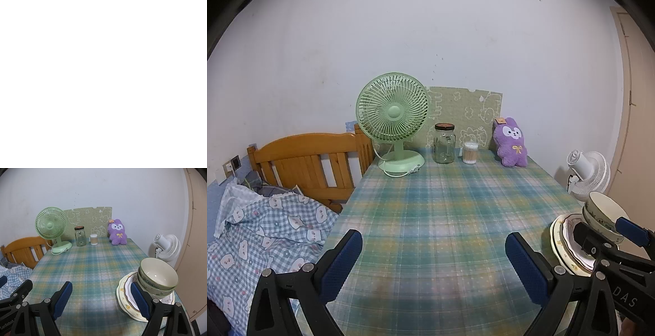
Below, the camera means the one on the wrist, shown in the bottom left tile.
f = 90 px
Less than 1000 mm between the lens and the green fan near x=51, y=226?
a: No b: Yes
b: Yes

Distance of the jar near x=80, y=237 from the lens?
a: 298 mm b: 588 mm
b: 588 mm

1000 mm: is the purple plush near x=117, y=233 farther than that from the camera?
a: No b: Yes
a: No

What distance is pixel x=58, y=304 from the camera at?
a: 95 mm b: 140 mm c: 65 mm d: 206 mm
c: 65 mm

